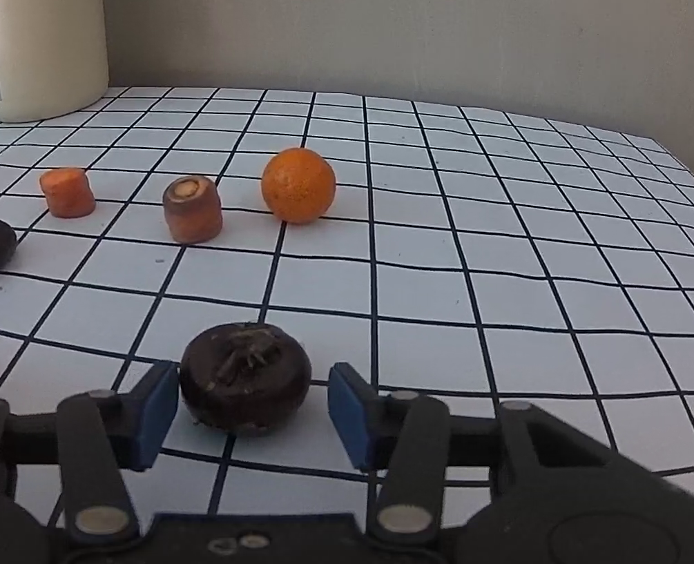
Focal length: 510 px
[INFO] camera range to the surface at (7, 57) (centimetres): 33
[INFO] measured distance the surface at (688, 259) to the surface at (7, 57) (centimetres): 54
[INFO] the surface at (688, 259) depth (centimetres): 29
